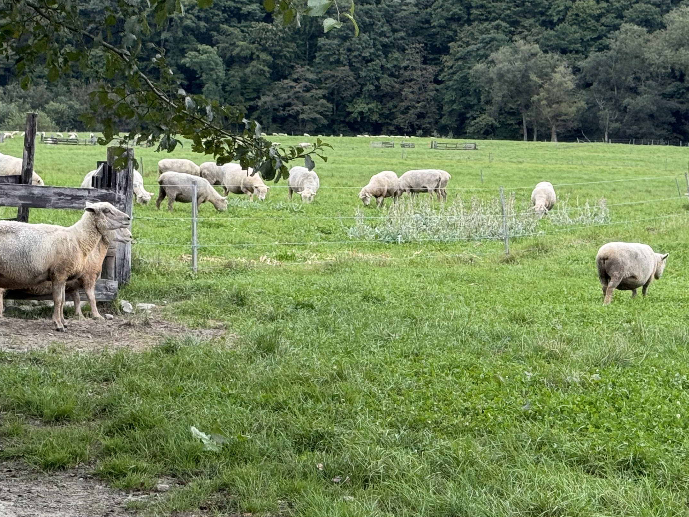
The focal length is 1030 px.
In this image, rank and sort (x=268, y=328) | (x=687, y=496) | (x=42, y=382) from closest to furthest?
(x=687, y=496), (x=42, y=382), (x=268, y=328)

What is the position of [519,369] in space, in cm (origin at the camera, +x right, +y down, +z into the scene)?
(181, 114, 1060)

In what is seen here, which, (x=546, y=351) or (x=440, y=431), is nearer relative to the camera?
(x=440, y=431)

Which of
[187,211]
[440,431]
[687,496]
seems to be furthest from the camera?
[187,211]

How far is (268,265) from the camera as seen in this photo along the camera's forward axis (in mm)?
19066

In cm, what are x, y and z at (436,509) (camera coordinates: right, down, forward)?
(62, 168, 697)

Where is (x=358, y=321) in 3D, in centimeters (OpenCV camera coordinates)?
(19, 81, 1349)

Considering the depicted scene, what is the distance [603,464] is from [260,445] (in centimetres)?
263

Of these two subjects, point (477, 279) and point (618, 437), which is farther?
point (477, 279)

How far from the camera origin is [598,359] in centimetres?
1098

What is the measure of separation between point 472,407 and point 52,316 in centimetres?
661

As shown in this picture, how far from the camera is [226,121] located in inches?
325

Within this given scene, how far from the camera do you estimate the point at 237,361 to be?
10.9 meters

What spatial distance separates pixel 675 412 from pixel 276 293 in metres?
7.78

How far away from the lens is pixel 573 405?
9169mm

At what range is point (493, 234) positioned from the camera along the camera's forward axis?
24013mm

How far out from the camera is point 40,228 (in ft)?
42.9

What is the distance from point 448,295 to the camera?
15.9 m

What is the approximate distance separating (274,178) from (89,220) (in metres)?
6.45

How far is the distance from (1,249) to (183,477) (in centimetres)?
582

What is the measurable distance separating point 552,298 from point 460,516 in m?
9.24

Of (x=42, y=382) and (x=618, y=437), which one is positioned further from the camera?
(x=42, y=382)

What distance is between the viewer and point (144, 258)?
59.2ft
